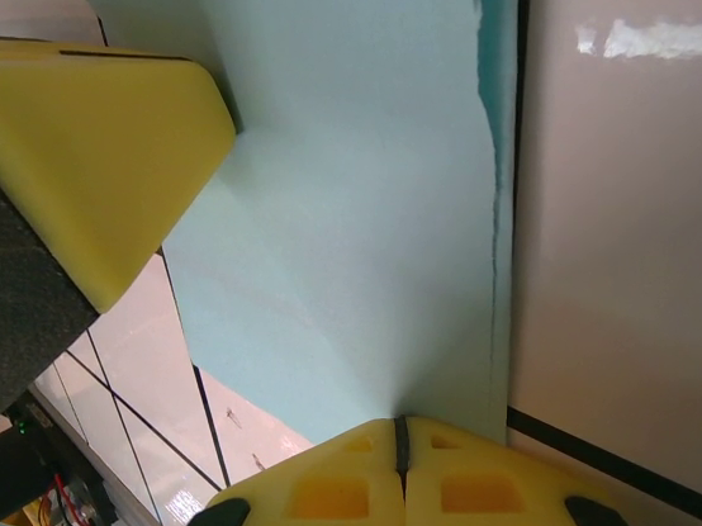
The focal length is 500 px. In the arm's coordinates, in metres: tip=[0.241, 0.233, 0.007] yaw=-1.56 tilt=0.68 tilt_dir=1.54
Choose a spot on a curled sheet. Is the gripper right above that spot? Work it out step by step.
Curled sheet: at (340, 256)
Spot straight below the gripper: (412, 439)
Gap right in the image ~ -0.014 m
Gap up in the image ~ 0.035 m
Image right, in the arm's axes = (cos(yaw), sin(yaw)) = (cos(-1.56), sin(-1.56)) = (0.011, -1.000)
Image up, in the arm's axes = (-sin(yaw), cos(yaw)) = (1.000, 0.011)
Move = gap right * image right + gap up * image up = -0.014 * (0.011, -1.000) + 0.035 * (1.000, 0.011) = (0.035, 0.014) m
Target = tip + move = (0.241, 0.233) + (0.035, 0.014) = (0.276, 0.247) m
Distance to move = sqrt(0.035**2 + 0.014**2) = 0.038 m
Lined up (within 0.02 m)? 0.038 >= 0.02, so no
